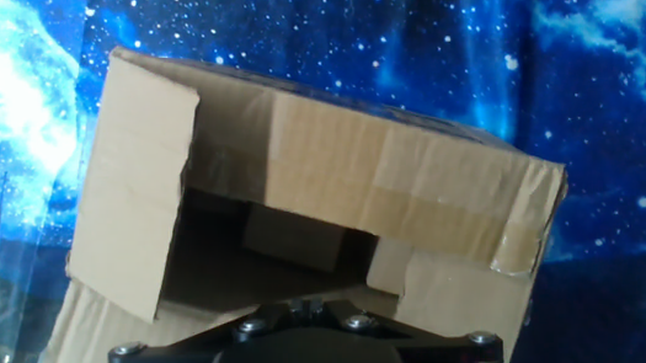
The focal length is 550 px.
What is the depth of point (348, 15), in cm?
37.4
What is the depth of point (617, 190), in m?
0.39
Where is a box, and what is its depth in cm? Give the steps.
Position in the image: (404, 177)
Endpoints: (78, 212), (523, 315)
Apparent size = √((523 − 78)² + (315 − 212)²) = 457 px
Actual size ≈ 21.0 cm
Distance from the camera = focal length × actual size ÷ apparent size = 550 × 21.0 ÷ 457 = 25.3 cm
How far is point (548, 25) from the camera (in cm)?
37.2
